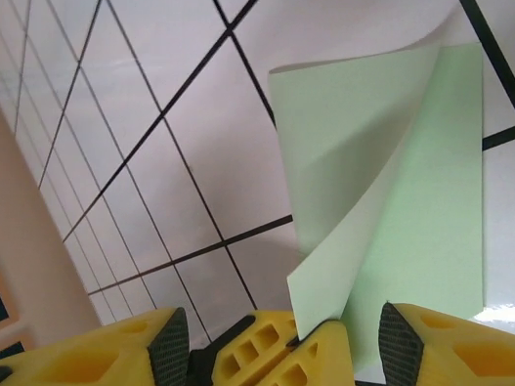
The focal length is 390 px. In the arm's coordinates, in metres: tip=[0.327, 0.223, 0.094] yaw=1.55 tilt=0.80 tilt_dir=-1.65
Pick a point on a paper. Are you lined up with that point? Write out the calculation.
Paper: pixel (380, 130)
Going straight down, the gripper lands at: (439, 207)
Error right in the picture: about -0.028 m
Error up in the picture: about 0.025 m
Picture right, in the arm's axes = (cos(yaw), sin(yaw)) = (cos(1.55), sin(1.55)) = (0.021, 1.000)
Picture up, in the arm's axes = (-sin(yaw), cos(yaw)) = (-1.000, 0.021)
Move = error right * picture right + error up * picture up = -0.028 * (0.021, 1.000) + 0.025 * (-1.000, 0.021) = (-0.026, -0.027) m
Goal = tip + move = (0.327, 0.223) + (-0.026, -0.027) = (0.301, 0.196) m
Distance to move = sqrt((-0.026)^2 + (-0.027)^2) = 0.037 m
Lined up (within 0.02 m)? 0.037 >= 0.02, so no
